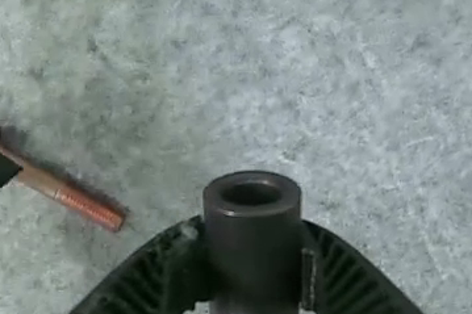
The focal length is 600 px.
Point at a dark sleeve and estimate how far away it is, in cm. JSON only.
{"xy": [254, 231], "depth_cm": 11.9}
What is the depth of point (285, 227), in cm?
12.2
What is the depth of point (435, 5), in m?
0.23
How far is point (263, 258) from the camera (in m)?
0.12
